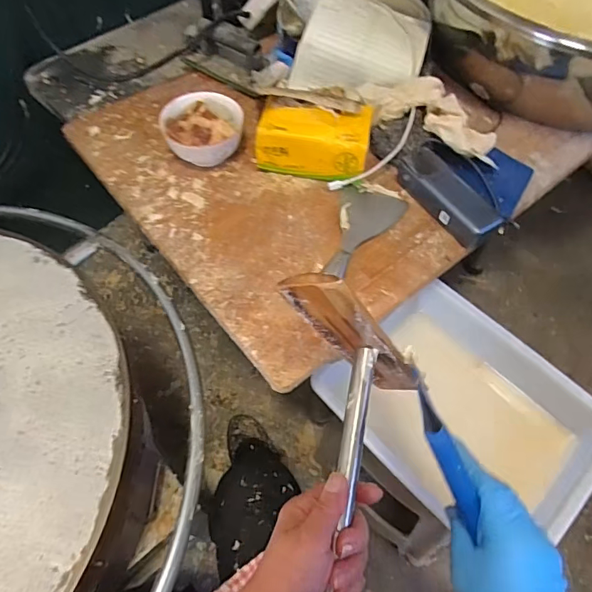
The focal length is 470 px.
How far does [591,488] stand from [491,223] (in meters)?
0.368

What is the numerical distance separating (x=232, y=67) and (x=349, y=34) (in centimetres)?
20.3

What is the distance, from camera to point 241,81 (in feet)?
2.566

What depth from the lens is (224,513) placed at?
1.830 feet

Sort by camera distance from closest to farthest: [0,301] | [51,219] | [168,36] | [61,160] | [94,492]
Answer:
[94,492]
[0,301]
[51,219]
[168,36]
[61,160]

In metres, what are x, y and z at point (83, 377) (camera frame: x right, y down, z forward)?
(-0.228, 0.088, 0.506)

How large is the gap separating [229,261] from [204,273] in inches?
1.42

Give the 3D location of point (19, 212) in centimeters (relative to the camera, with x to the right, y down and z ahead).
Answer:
(-39.0, -11.7, 66.4)

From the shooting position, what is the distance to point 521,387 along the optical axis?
722mm

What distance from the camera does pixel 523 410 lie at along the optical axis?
2.366 feet

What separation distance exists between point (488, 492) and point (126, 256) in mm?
512

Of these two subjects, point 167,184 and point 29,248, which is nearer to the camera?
point 29,248

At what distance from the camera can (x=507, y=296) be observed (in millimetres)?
1264

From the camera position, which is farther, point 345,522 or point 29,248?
point 29,248

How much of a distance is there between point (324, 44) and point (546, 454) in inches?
28.19

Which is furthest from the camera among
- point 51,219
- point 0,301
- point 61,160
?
point 61,160

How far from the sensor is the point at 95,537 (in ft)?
1.406

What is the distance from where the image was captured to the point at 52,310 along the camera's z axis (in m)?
0.544

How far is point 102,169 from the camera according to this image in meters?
0.679

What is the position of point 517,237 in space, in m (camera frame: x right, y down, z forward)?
(0.623, -0.163, 1.325)

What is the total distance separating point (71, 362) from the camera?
1.689 feet

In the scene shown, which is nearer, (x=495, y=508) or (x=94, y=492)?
(x=495, y=508)

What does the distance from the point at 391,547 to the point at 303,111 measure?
31.83 inches
